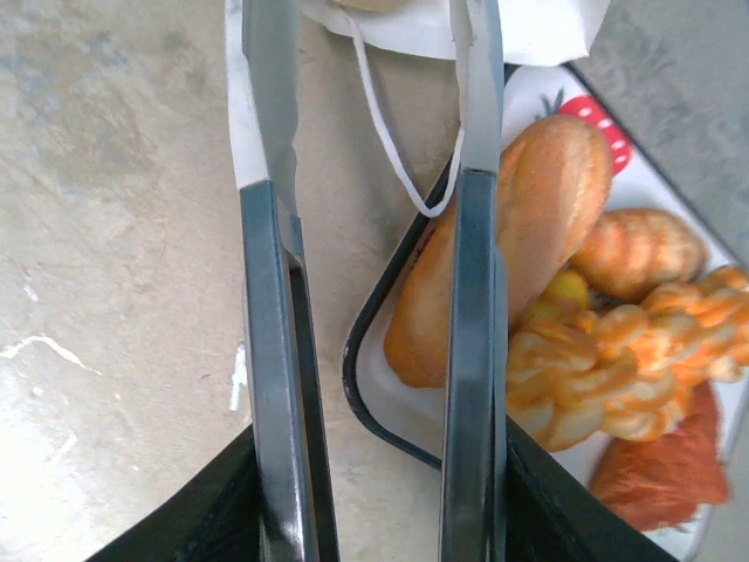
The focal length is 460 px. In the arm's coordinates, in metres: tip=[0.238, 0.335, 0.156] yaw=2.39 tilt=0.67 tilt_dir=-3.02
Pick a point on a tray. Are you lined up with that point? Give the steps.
Tray: pixel (402, 415)
Going straight down, the gripper lands at: (381, 434)
Error right in the image ≈ 0.085 m
Error up in the image ≈ -0.044 m (measured parallel to the ground, though from here the point appears above the landing spot)
Image right, in the arm's axes = (cos(yaw), sin(yaw)) = (cos(2.39), sin(2.39)) = (-0.731, 0.683)
Image up, in the arm's axes = (-sin(yaw), cos(yaw)) = (-0.683, -0.731)
Move = error right × image right + error up × image up = 0.085 × (-0.731, 0.683) + (-0.044) × (-0.683, -0.731) = (-0.032, 0.090) m
Goal = tip + move = (0.238, 0.335) + (-0.032, 0.090) = (0.206, 0.425) m
Length of the move = √((-0.032)² + 0.090²) = 0.096 m
Lined up (within 0.02 m)? 0.096 ≥ 0.02, so no
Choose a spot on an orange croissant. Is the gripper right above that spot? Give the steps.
Orange croissant: pixel (636, 251)
Going straight down, the gripper lands at: (381, 434)
Error right in the image ≈ 0.239 m
Error up in the image ≈ 0.050 m
Image right, in the arm's axes = (cos(yaw), sin(yaw)) = (cos(2.39), sin(2.39)) = (-0.731, 0.683)
Image up, in the arm's axes = (-sin(yaw), cos(yaw)) = (-0.683, -0.731)
Move = error right × image right + error up × image up = 0.239 × (-0.731, 0.683) + 0.050 × (-0.683, -0.731) = (-0.209, 0.127) m
Goal = tip + move = (0.238, 0.335) + (-0.209, 0.127) = (0.029, 0.462) m
Length of the move = √((-0.209)² + 0.127²) = 0.245 m
Lined up (within 0.02 m)? 0.245 ≥ 0.02, so no
